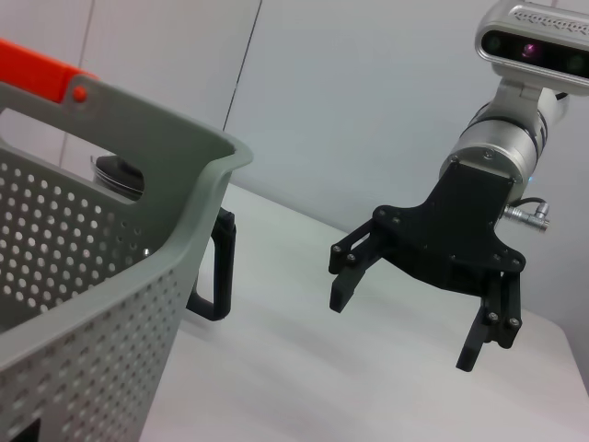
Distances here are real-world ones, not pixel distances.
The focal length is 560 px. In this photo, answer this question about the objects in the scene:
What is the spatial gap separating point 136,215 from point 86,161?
0.299m

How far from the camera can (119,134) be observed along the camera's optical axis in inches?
13.23

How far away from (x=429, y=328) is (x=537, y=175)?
301 mm

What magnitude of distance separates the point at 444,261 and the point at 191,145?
0.166m

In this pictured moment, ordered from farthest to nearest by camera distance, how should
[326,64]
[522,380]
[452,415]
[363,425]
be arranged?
[326,64] → [522,380] → [452,415] → [363,425]

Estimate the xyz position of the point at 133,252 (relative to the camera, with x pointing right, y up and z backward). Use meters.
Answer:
(-0.095, -0.017, -0.346)

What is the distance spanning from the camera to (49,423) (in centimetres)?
19.6

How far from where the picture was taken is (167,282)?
257mm

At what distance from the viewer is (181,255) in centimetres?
23.3

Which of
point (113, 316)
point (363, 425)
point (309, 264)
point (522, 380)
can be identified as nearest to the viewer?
point (113, 316)

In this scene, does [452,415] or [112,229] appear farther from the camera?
[452,415]

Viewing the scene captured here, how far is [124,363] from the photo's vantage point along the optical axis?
24.5cm

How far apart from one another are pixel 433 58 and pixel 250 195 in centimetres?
34.5

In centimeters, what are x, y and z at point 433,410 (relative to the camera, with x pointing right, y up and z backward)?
(12.7, -16.3, -49.6)

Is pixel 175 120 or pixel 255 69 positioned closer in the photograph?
pixel 175 120

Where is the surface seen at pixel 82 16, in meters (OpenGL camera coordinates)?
(-0.190, 0.192, -0.520)

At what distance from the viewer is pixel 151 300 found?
9.61 inches

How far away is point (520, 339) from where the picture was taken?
2.362 ft

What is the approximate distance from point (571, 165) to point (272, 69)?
45.8cm

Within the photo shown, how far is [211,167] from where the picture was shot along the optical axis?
243 millimetres

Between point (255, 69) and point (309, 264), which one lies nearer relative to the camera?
point (309, 264)

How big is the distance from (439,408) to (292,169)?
49.6 cm

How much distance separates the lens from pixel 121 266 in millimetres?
350
